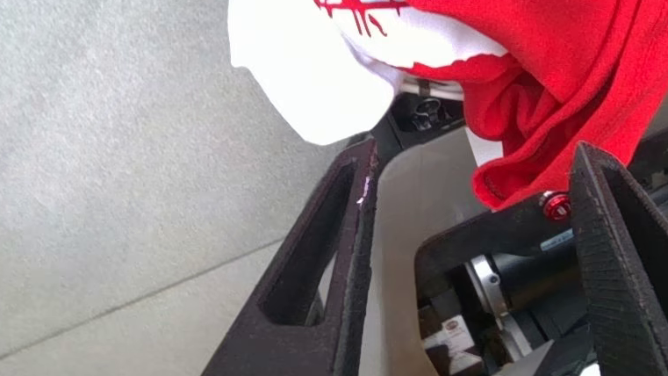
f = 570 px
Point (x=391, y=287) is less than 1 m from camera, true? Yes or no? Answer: Yes
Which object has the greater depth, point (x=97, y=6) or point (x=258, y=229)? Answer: point (x=258, y=229)
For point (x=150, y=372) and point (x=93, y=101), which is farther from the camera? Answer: point (x=150, y=372)
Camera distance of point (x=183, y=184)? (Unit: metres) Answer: 0.681
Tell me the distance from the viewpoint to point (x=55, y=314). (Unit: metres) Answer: 0.739
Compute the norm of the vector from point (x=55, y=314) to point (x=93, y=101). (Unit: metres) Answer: 0.286
